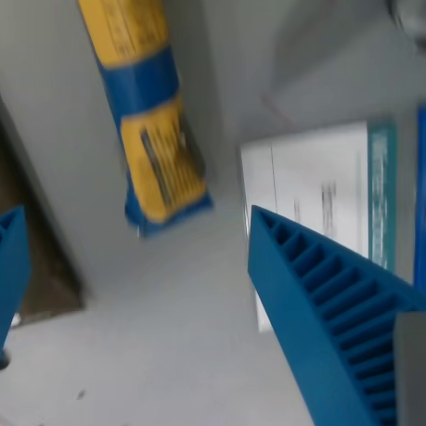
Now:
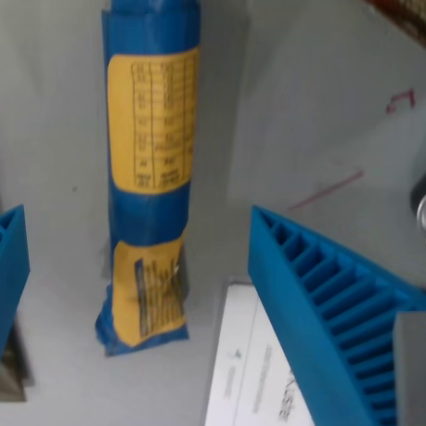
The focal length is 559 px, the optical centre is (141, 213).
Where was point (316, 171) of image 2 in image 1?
[291, 8]
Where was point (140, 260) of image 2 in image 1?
[143, 128]
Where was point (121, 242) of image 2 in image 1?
[122, 118]
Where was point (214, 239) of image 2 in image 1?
[215, 106]
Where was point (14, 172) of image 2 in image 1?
[16, 90]
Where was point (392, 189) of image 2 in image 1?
[369, 5]
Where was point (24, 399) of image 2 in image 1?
[83, 306]
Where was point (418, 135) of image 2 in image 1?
out of view
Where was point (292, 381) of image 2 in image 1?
[330, 230]
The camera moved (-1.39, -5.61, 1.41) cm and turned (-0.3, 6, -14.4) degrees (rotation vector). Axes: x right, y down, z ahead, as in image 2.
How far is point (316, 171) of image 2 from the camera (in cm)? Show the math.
Same point in image 1: (291, 8)
Lens distortion: small
With the camera's turn undone = (291, 8) rotated by (0.3, -6, 14.4) degrees = (276, 46)
Disparity in y = 46 - 171 = -125 px
Pixels from centre = 46 - 213 = -167 px
Depth = (focal length * move down - pixels from centre * move ahead) / disparity = (559 * (-5.61) - (-167) * 1.41) / (-125) = (-3135.99 - (-235.47)) / (-125) = -2900.52 / (-125) = 23.2 cm
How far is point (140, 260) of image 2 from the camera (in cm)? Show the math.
Same point in image 1: (143, 128)
Lens distortion: small
With the camera's turn undone = (143, 128) rotated by (0.3, -6, 14.4) degrees = (106, 121)
Disparity in y = 121 - 260 = -139 px
Pixels from centre = 121 - 213 = -92 px
Depth = (focal length * move down - pixels from centre * move ahead) / disparity = (559 * (-5.61) - (-92) * 1.41) / (-139) = (-3135.99 - (-129.72)) / (-139) = -3006.27 / (-139) = 21.6 cm
